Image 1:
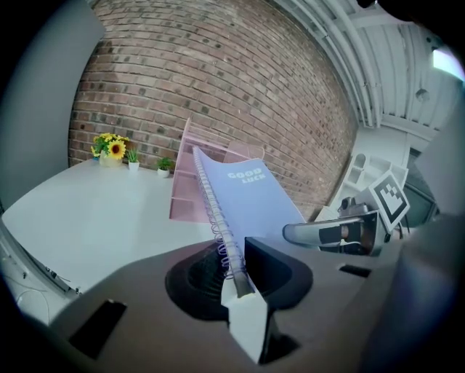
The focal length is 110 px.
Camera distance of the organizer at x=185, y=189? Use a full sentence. In this image, the depth of the organizer at x=185, y=189 is roughly 277 millimeters.
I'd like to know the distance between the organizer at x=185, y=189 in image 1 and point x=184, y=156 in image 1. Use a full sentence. The organizer at x=185, y=189 in image 1 and point x=184, y=156 in image 1 are 88 millimeters apart.
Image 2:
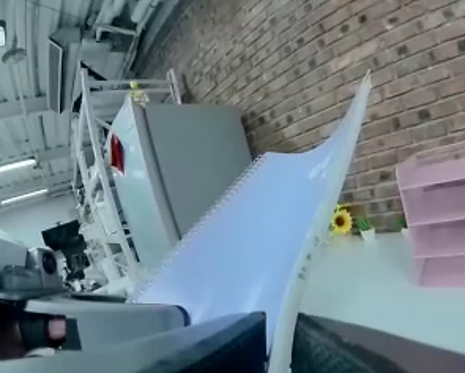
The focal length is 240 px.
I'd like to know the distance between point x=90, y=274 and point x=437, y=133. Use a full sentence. Measured point to point, point x=90, y=274 and point x=437, y=133 are 4437 millimeters apart.
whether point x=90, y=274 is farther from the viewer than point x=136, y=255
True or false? true
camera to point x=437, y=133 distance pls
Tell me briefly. The camera sees point x=437, y=133 at a depth of 594 millimeters.
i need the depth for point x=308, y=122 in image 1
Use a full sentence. The camera is separated from point x=308, y=122 in image 1 by 813 millimeters.
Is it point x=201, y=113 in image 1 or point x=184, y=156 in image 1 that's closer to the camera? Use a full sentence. Checking point x=201, y=113 in image 1 against point x=184, y=156 in image 1, the one with less depth is point x=184, y=156 in image 1.
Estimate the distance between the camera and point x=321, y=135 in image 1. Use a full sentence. The photo places point x=321, y=135 in image 1 at a depth of 947 millimeters.
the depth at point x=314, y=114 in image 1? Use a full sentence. Point x=314, y=114 in image 1 has a depth from the camera of 799 millimeters.
